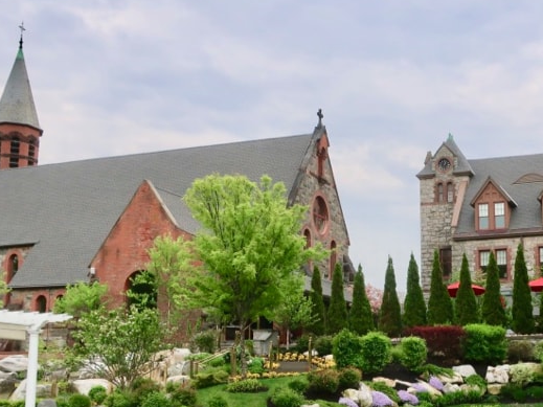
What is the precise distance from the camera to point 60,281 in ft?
144

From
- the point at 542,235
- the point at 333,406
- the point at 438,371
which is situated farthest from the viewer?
the point at 542,235

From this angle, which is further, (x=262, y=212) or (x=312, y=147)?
(x=312, y=147)

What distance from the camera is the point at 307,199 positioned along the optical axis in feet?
150

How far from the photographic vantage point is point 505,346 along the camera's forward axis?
28.3 metres

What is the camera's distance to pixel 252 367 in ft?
93.9

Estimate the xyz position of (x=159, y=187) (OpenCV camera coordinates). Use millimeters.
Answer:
(-6265, -847, 48056)

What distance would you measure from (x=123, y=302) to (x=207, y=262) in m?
12.8

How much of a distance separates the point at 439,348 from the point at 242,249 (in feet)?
25.4

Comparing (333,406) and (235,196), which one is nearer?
(333,406)

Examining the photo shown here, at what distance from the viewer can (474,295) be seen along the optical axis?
3556cm

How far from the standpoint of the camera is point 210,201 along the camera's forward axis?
3030 cm

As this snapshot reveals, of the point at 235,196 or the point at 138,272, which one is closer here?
the point at 235,196

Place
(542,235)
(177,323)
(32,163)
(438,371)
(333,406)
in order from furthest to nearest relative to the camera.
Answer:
(32,163) → (542,235) → (177,323) → (438,371) → (333,406)

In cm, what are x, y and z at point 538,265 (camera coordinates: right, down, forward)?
(1447, 331, 4343)

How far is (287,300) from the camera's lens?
29.7m

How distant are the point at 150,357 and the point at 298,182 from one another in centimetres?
1954

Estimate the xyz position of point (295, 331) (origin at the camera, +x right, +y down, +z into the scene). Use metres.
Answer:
(1.23, 6.58, 42.36)

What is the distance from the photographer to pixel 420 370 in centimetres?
2625

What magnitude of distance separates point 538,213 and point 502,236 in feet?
7.86

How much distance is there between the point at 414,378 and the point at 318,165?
2337 centimetres

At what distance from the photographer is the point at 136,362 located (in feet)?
85.8

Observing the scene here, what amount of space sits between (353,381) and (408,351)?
3.33 m
